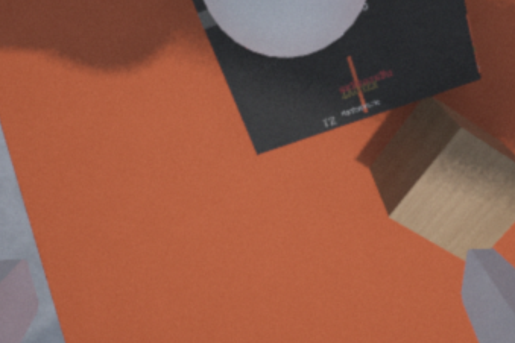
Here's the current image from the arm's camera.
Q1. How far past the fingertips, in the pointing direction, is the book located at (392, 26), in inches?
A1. Something like 5.7 inches.

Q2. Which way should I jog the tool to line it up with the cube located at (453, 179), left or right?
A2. Right, I think.

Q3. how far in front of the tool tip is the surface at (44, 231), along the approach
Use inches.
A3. Looks like 6.0 inches.

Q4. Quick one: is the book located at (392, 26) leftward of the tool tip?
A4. No

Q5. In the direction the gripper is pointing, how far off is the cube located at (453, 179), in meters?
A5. 0.106 meters forward.

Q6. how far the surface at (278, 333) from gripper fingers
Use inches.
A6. 9.0 inches in a straight line.

